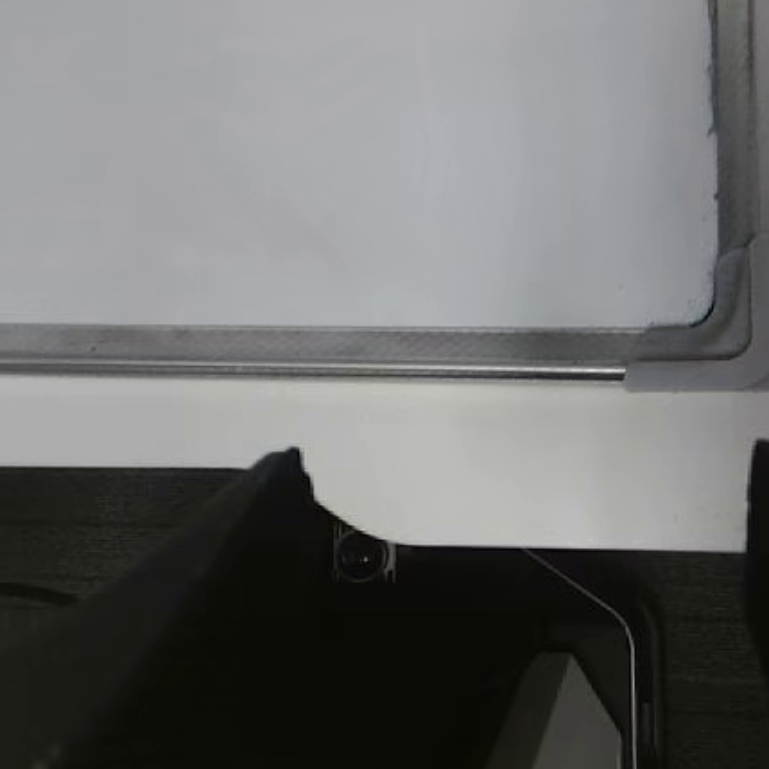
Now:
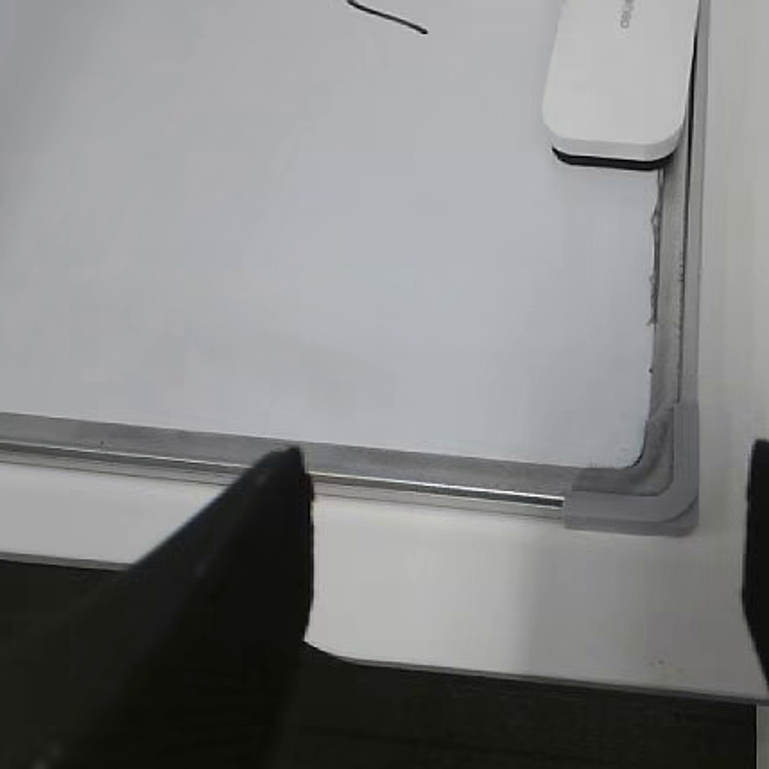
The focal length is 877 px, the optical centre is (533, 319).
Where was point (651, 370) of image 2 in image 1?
[717, 195]
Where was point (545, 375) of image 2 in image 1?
[587, 216]
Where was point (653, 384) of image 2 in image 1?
[720, 214]
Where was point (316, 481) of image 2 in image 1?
[339, 370]
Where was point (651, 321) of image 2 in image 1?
[712, 130]
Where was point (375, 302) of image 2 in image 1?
[367, 138]
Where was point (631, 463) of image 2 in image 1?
[701, 317]
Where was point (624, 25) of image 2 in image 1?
out of view
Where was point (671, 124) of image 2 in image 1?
out of view
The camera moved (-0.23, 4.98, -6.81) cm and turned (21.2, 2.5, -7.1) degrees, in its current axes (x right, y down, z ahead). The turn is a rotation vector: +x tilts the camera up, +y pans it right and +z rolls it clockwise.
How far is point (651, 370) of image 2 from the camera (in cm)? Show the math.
Match in image 1: (717, 195)
Lens distortion: small
Without the rotation = (717, 195) rotated by (-21.2, -2.5, 7.1) degrees = (674, 545)
Disparity in y = 545 − 370 = 175 px
Pixels from centre = 545 − 319 = 226 px
Depth = (focal length × move down − pixels from centre × move ahead) / disparity = (877 × 4.98 − 226 × (-6.81)) / 175 = (4367.46 − (-1539.06)) / 175 = 5906.52 / 175 = 33.8 cm
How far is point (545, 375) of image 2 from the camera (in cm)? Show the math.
Match in image 1: (587, 216)
Lens distortion: small
Without the rotation = (587, 216) rotated by (-21.2, -2.5, 7.1) degrees = (541, 550)
Disparity in y = 550 − 375 = 175 px
Pixels from centre = 550 − 319 = 231 px
Depth = (focal length × move down − pixels from centre × move ahead) / disparity = (877 × 4.98 − 231 × (-6.81)) / 175 = (4367.46 − (-1573.11)) / 175 = 5940.57 / 175 = 33.9 cm
